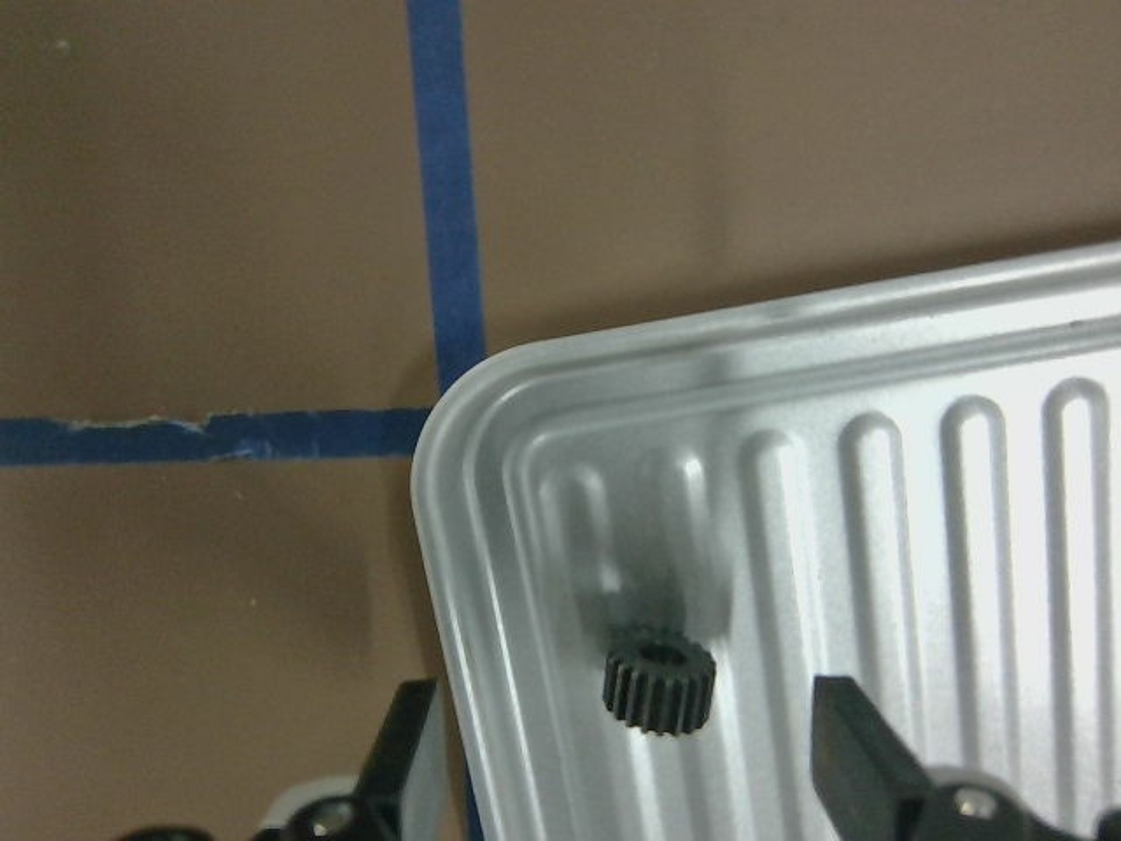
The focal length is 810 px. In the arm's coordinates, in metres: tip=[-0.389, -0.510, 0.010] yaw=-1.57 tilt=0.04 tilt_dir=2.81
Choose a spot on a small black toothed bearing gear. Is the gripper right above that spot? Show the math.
Small black toothed bearing gear: at (659, 675)
Where the gripper would land: (623, 713)
Gap right in the image ≈ 0.007 m
Gap up in the image ≈ 0.011 m
Image right, in the arm's axes = (cos(yaw), sin(yaw)) = (cos(-1.57), sin(-1.57)) = (0.001, -1.000)
Image up, in the arm's axes = (-sin(yaw), cos(yaw)) = (1.000, 0.001)
Move = gap right × image right + gap up × image up = 0.007 × (0.001, -1.000) + 0.011 × (1.000, 0.001) = (0.011, -0.007) m
New position = tip + move = (-0.389, -0.510) + (0.011, -0.007) = (-0.378, -0.517) m
Distance to move = √(0.011² + (-0.007)²) = 0.013 m
Lined up (within 0.02 m)? 0.013 < 0.02, so yes
